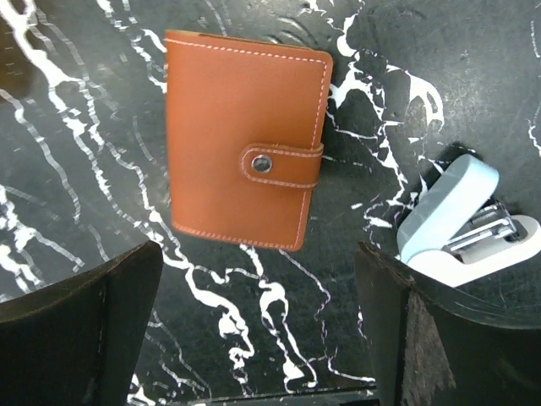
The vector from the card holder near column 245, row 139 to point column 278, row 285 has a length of 4.2 in.
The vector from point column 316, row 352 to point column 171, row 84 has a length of 8.0 in.
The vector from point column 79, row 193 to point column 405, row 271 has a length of 8.2 in.
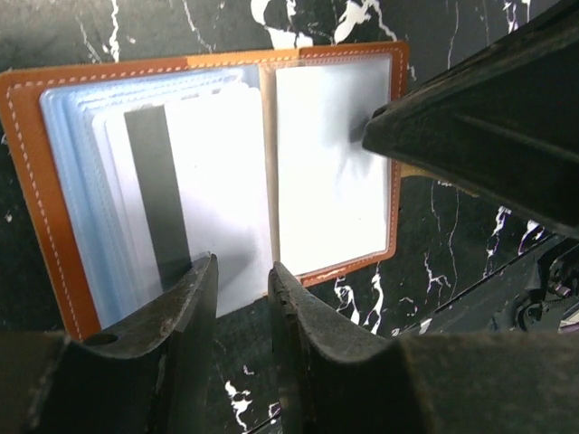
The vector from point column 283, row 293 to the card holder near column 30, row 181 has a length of 3.3 in.
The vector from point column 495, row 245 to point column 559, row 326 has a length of 7.3 in.
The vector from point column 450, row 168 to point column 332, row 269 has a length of 3.0 in.
